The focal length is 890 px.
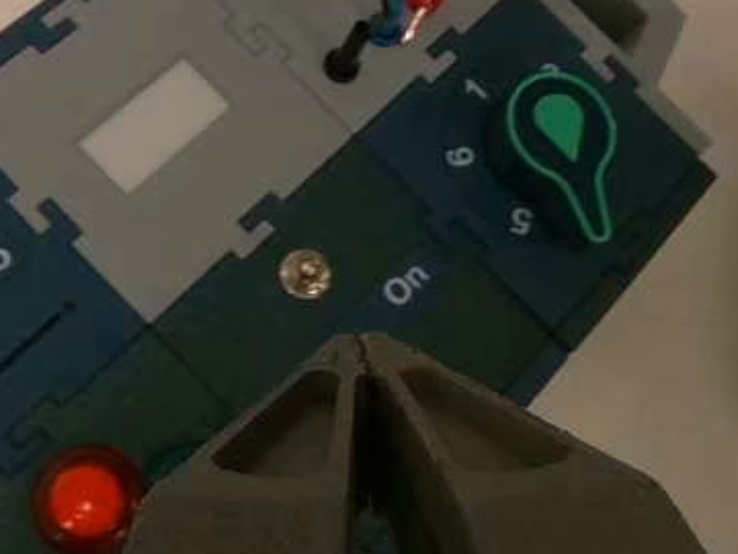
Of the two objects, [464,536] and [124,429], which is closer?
[464,536]

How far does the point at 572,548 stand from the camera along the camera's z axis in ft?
0.260

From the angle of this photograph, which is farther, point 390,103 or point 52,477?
point 390,103

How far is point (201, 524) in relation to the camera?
3.15 inches

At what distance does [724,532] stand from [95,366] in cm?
29.9

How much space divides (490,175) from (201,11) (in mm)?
121

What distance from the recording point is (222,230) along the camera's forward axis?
0.298 metres

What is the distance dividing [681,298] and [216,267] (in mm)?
249

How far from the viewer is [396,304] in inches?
12.13

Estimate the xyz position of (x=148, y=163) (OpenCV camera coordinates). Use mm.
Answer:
(-75, -39, 295)

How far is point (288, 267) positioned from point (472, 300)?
0.066m

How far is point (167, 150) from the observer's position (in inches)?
11.74

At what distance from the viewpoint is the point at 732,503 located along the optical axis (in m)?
0.425

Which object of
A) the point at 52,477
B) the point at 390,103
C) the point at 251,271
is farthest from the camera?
the point at 390,103

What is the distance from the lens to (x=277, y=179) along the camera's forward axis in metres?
0.306

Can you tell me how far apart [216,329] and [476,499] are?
0.211 m

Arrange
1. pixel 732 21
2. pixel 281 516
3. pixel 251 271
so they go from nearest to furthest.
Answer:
pixel 281 516, pixel 251 271, pixel 732 21

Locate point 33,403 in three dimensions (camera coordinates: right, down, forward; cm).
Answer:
(-10.3, 3.9, 27.0)

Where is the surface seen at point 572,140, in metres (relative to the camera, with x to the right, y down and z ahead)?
(0.071, -0.048, 0.316)

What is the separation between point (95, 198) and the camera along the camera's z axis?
11.34 inches

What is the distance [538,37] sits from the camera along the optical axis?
13.66 inches

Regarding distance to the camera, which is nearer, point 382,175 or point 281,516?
point 281,516

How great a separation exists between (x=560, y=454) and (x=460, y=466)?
0.036 feet
